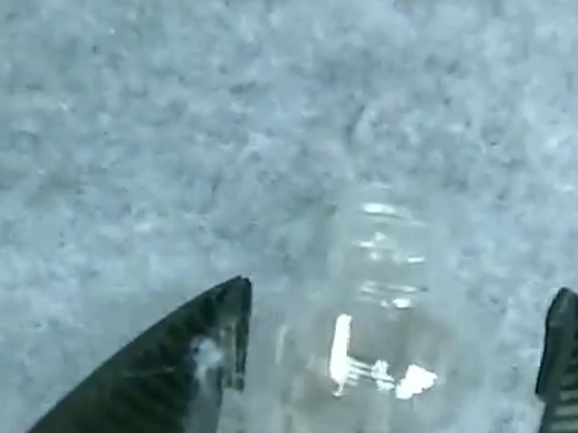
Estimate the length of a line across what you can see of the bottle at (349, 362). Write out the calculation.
Real size: about 4.5 cm
Edges: (274, 356), (486, 374)
Apparent size = sqrt((486 - 274)^2 + (374 - 356)^2) = 213 px
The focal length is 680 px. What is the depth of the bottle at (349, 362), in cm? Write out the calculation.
Depth = focal length * real size / apparent size = 680 * 4.5 / 213 = 14.4 cm
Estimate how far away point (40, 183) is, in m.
0.129
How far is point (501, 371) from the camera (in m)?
0.143
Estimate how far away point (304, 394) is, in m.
0.143
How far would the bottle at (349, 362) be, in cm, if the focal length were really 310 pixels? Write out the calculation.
Depth = focal length * real size / apparent size = 310 * 4.5 / 213 = 6.5 cm
